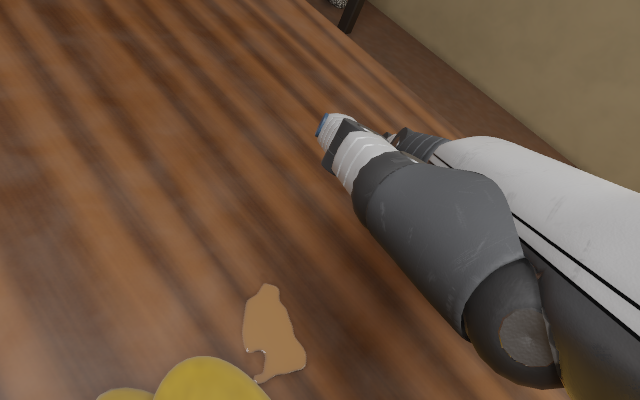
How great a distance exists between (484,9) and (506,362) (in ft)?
7.798

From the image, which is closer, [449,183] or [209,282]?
[449,183]

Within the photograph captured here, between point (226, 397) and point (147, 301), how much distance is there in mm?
91

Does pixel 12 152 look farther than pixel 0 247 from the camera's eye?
Yes

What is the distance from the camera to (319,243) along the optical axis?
0.367m

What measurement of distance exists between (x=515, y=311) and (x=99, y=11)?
0.530 meters

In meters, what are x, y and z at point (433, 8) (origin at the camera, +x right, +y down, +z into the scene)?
(0.613, -1.034, 2.278)

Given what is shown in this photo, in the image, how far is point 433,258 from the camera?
11.2 centimetres

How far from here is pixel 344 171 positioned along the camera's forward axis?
0.172 metres

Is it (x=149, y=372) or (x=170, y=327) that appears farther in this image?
(x=170, y=327)

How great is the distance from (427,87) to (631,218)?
209.5cm

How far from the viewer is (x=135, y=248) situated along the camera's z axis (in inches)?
11.90

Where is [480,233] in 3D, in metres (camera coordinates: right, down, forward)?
(0.040, 0.008, 0.105)

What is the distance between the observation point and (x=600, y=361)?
73 mm

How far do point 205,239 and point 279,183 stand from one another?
9.7cm

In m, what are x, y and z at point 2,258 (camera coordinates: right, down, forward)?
(-0.200, 0.037, 0.266)

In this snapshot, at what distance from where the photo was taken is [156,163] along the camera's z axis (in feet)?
1.179

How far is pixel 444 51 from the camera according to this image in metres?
2.319

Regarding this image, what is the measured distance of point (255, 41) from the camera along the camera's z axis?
1.805 ft

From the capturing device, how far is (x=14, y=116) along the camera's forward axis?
1.110 ft

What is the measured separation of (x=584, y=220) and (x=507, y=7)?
2.323m

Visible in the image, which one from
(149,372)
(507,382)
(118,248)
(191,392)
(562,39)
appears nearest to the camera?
(191,392)

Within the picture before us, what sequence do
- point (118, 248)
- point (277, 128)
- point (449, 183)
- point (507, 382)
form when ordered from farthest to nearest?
point (277, 128), point (507, 382), point (118, 248), point (449, 183)
